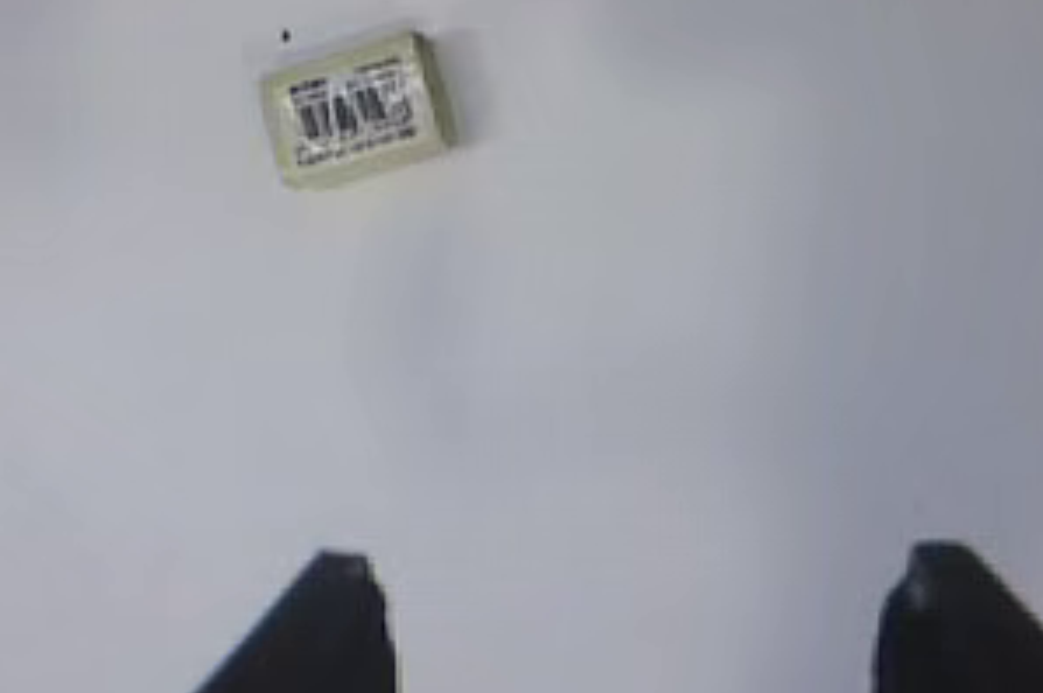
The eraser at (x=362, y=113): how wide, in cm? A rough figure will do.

About 3 cm, judging by the image.

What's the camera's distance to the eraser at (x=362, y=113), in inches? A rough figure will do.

That's 13 in.

